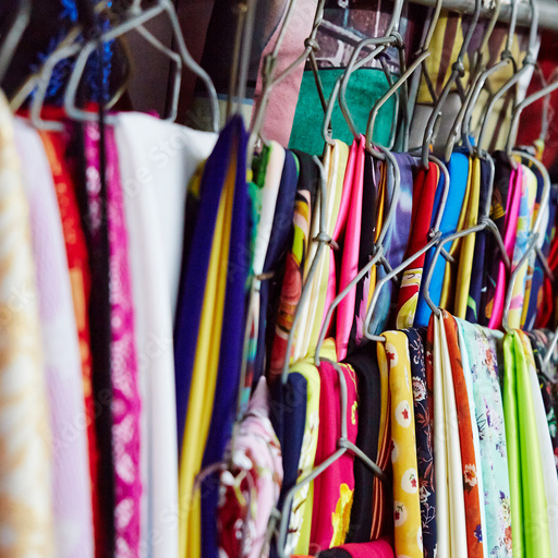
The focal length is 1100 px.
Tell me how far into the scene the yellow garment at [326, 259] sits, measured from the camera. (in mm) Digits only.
945
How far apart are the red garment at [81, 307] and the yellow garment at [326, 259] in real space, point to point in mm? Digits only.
220
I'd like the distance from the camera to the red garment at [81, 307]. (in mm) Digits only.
813
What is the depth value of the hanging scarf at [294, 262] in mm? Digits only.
931
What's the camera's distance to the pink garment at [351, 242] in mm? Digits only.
965
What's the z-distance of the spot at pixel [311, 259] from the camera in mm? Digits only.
932
